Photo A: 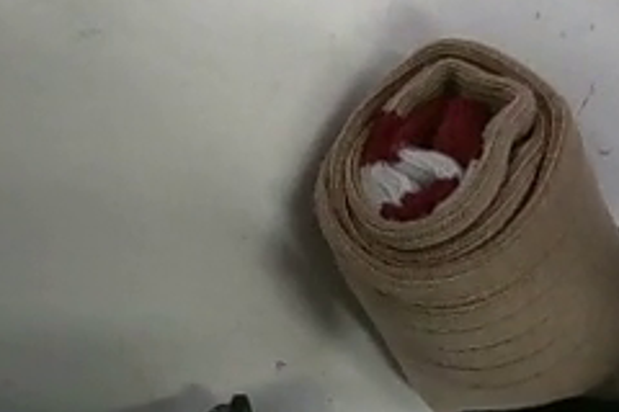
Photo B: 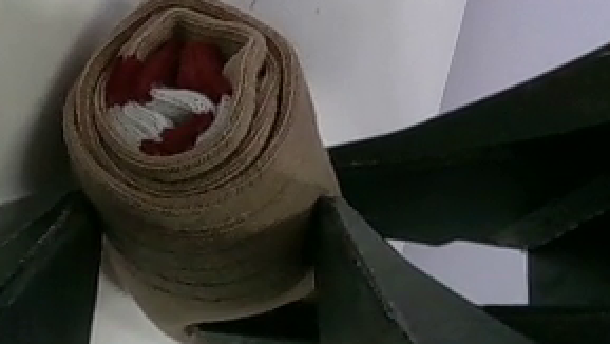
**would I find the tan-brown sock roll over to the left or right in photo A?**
right

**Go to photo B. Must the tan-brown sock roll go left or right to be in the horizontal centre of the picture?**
right

